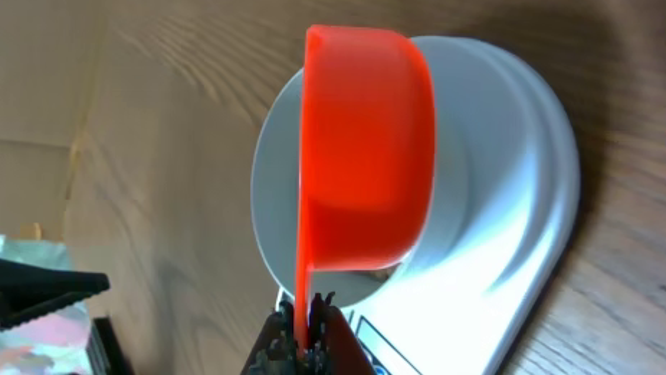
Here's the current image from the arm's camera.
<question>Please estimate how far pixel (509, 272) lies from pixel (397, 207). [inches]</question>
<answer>about 5.2in</answer>
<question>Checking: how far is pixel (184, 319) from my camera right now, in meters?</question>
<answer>about 0.485m</answer>
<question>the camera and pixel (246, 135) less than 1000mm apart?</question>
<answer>yes</answer>
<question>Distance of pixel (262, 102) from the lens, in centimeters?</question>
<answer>about 40.7cm</answer>
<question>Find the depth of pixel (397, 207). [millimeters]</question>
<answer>about 94mm</answer>
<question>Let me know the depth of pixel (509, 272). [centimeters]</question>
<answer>about 20.7cm</answer>
